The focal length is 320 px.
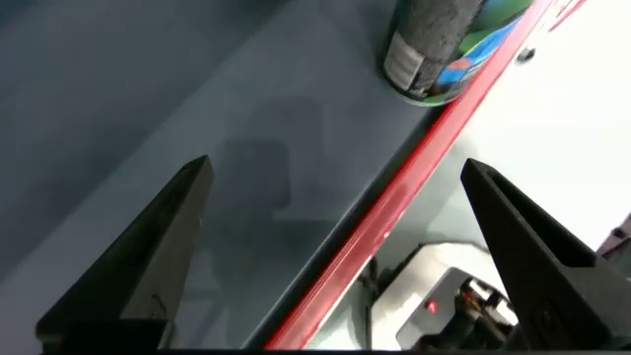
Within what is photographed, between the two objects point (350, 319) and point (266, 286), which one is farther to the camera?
point (350, 319)

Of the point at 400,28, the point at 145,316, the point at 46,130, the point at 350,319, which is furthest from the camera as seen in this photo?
the point at 350,319

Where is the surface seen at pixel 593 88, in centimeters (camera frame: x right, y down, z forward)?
(110.2, -37.9, 126.8)

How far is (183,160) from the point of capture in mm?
211

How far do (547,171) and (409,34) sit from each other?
1.264m

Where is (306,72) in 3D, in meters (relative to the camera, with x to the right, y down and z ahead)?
(-0.005, -0.079, 0.229)

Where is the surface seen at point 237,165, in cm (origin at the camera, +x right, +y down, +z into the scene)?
(-5.0, -1.2, 21.0)

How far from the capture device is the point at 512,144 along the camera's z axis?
1.188 m

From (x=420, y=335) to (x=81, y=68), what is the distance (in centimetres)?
89.3

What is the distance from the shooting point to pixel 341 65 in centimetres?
23.0

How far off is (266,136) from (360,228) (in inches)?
3.37

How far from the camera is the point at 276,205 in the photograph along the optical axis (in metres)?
0.203

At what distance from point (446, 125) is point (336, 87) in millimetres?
80

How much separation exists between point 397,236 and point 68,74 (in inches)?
40.24

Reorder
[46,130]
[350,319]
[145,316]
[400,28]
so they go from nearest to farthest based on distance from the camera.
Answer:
1. [145,316]
2. [400,28]
3. [46,130]
4. [350,319]

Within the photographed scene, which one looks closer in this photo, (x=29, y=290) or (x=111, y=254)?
(x=111, y=254)

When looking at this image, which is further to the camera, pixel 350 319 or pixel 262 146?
pixel 350 319

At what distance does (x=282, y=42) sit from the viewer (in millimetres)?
236

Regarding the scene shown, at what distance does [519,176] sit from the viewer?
1.154 m

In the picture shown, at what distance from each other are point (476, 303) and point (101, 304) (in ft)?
3.318

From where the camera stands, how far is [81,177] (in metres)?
0.209

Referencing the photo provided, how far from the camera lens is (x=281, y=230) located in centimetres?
19.8

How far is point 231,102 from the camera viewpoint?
0.732ft
